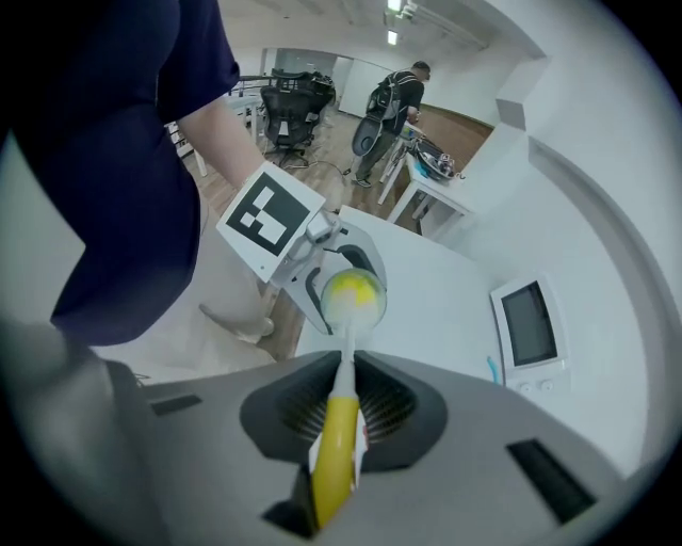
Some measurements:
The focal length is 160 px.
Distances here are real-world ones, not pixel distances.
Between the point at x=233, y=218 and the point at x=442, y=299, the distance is 542 mm.
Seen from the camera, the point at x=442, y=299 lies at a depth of 458 mm.
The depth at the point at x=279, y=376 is 62 mm.
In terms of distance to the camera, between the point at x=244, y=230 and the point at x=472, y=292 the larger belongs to the point at x=472, y=292.
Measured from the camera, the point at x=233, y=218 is 108 mm away.
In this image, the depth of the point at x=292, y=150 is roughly 1977 mm.
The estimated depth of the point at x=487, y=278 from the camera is 593 mm.
